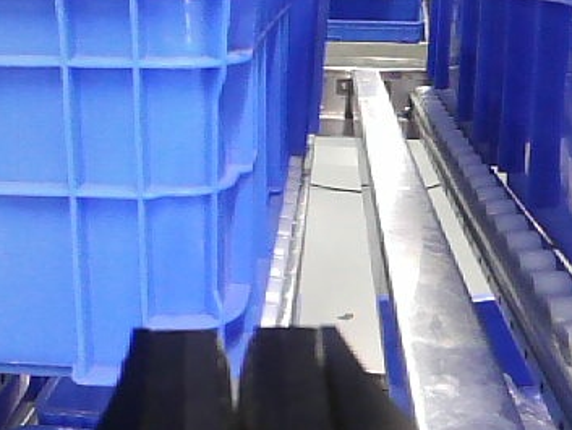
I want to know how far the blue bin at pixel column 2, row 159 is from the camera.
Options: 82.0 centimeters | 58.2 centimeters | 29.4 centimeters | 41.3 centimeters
29.4 centimeters
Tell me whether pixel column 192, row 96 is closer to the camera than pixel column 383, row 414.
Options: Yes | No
No
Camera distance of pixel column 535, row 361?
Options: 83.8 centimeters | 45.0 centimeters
45.0 centimeters
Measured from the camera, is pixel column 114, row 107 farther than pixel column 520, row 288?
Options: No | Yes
No
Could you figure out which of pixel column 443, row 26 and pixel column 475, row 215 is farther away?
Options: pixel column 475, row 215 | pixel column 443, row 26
pixel column 443, row 26
